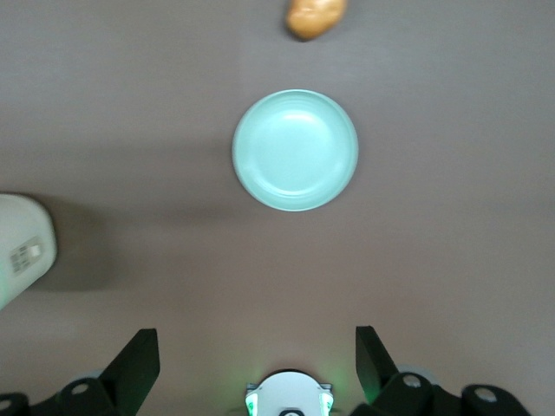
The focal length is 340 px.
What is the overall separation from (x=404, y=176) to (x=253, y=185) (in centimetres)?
26.6

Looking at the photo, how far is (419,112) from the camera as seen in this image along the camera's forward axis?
557 millimetres

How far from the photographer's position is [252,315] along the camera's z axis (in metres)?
0.669

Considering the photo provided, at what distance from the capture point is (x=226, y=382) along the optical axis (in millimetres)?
720

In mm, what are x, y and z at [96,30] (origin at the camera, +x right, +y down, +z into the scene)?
(-284, -274, 508)

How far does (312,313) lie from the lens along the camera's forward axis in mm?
671

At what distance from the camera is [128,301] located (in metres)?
0.652

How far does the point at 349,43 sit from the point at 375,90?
0.084 m

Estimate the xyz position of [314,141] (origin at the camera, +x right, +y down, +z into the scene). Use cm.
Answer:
(5.5, -11.2, 55.8)

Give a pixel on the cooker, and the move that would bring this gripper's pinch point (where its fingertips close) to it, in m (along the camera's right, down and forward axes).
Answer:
(22, 255), offset (-0.389, 0.019, 0.354)

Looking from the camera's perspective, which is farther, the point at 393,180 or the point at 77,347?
the point at 77,347

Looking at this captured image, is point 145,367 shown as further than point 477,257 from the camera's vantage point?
No

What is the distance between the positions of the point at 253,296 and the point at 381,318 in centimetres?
26.6

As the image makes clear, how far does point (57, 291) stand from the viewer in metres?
0.642

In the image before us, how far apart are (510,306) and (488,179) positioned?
28.3 centimetres

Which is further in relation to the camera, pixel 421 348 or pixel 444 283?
pixel 421 348

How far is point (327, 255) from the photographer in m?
0.632

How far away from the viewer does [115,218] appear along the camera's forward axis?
600 mm
